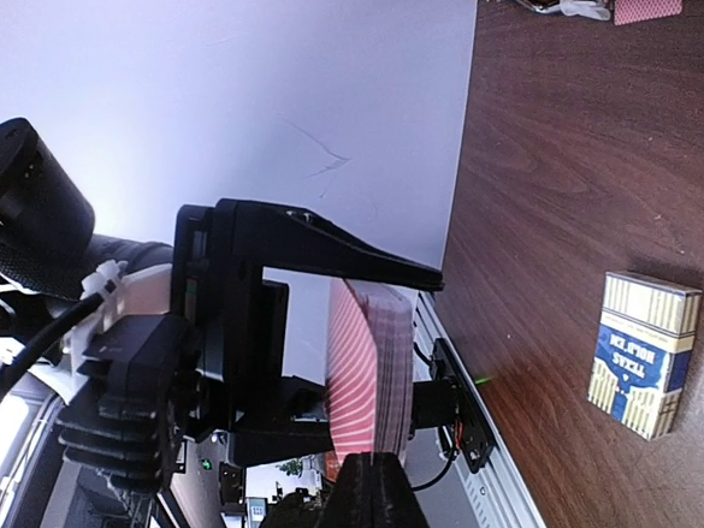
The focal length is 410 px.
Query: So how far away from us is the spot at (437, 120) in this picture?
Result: 52.5 cm from the camera.
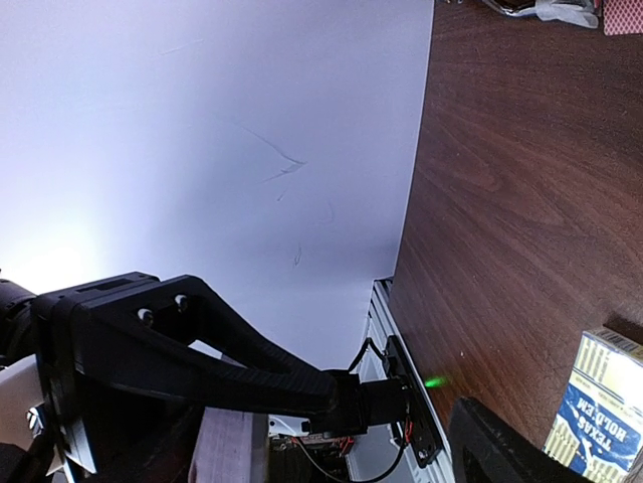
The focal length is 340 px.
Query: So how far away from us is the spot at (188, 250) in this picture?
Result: 50.8 cm from the camera.
